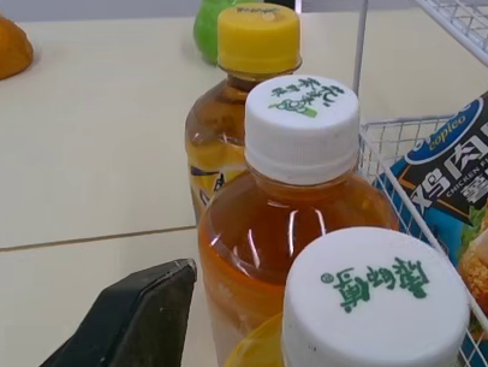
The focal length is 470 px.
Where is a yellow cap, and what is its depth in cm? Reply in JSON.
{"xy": [257, 30], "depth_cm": 15.8}
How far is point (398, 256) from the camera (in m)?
0.078
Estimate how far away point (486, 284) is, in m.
0.207
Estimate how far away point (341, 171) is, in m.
0.122
